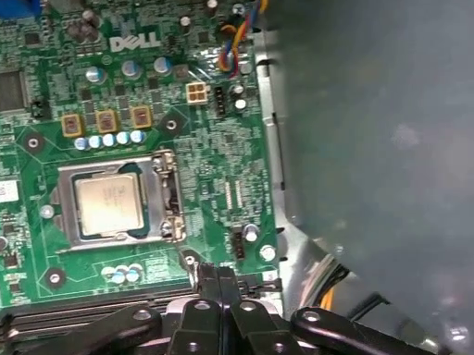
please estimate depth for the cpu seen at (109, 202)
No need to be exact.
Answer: 20 cm.
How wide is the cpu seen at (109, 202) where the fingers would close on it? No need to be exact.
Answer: 3 cm.
